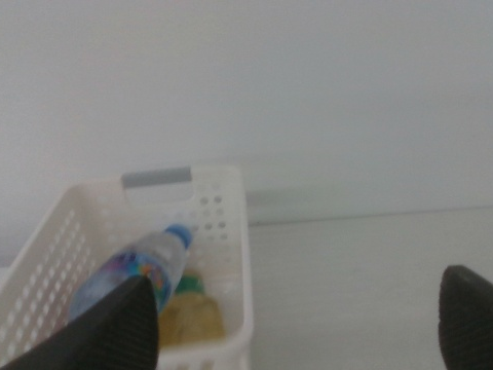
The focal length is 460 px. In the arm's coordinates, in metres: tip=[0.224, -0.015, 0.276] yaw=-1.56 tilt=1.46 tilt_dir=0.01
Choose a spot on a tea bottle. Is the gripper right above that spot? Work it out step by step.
Tea bottle: pixel (194, 312)
Where the gripper would land: below the image
Gap right in the image ≈ -0.097 m
Gap up in the image ≈ 0.238 m
Image right, in the arm's axes = (cos(yaw), sin(yaw)) = (cos(-1.56), sin(-1.56)) = (0.011, -1.000)
Image up, in the arm's axes = (-sin(yaw), cos(yaw)) = (1.000, 0.011)
Move = gap right · image right + gap up · image up = -0.097 · (0.011, -1.000) + 0.238 · (1.000, 0.011) = (0.237, 0.100) m
New position = tip + move = (0.224, -0.015) + (0.237, 0.100) = (0.461, 0.085) m
Length of the move = √(0.237² + 0.100²) = 0.257 m
Lined up (within 0.02 m)? 0.257 ≥ 0.02, so no
